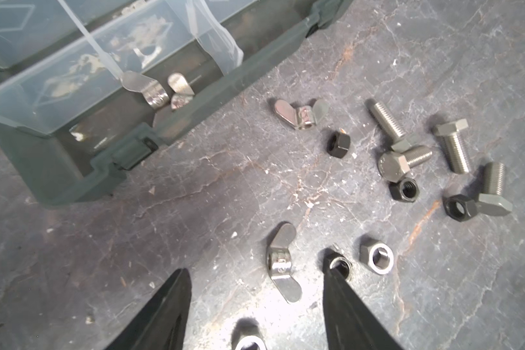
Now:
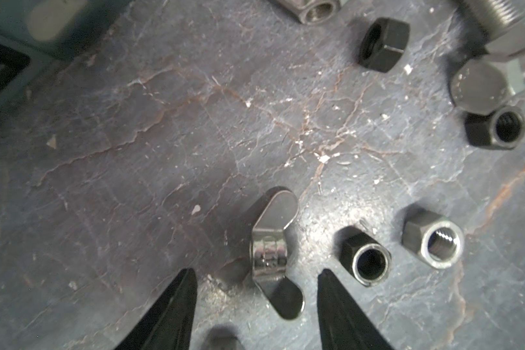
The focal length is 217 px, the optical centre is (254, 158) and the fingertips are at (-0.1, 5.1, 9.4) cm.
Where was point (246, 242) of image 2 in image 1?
[264, 257]
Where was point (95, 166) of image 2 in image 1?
[176, 206]
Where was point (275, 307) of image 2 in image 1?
[285, 296]
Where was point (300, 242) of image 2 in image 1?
[298, 257]
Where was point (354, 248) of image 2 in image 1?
[330, 259]
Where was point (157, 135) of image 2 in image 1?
[214, 188]
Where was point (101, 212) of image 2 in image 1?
[176, 235]
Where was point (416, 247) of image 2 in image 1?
[367, 260]
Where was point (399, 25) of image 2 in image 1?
[345, 137]
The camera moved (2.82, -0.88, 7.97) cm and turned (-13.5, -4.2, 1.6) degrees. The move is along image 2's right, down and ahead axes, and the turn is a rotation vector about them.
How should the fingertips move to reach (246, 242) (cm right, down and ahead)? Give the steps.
Match in image 1: (264, 257)
Lens distortion: small, but non-square pixels can throw off triangulation
Depth by eye: about 11.5 cm
Right of the camera: about -0.4 cm
Down from the camera: about 4.2 cm
From the fingertips = (right, down, depth) - fingertips = (-0.4, 4.2, 11.5) - (-0.1, 5.1, 9.4) = (-0.3, -0.9, 2.1) cm
Is that point where the fingertips would close? no
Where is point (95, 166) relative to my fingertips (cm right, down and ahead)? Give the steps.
Match in image 1: (176, 206)
Lens distortion: small
With the camera's turn undone = (176, 206) rotated by (13.5, 4.2, -1.6) degrees = (196, 155)
Shift in x = 196 - 95 = 101 px
Pixels from centre = 196 - 254 = -58 px
Depth = (focal length * move right - pixels from centre * move ahead) / shift = (217 * 2.82 - (-58) * 7.97) / 101 = (611.94 - (-462.26)) / 101 = 1074.2 / 101 = 10.6 cm
Right of the camera = (x - centre x) * depth / focal length = (95 - 254) * 10.6 / 217 = -7.8 cm
Down from the camera = (y - centre y) * depth / focal length = (166 - 158) * 10.6 / 217 = 0.4 cm
From the fingertips = (right, down, depth) - fingertips = (-7.8, 0.4, 10.6) - (-0.1, 5.1, 9.4) = (-7.7, -4.7, 1.2) cm
Is that point where the fingertips would close? no
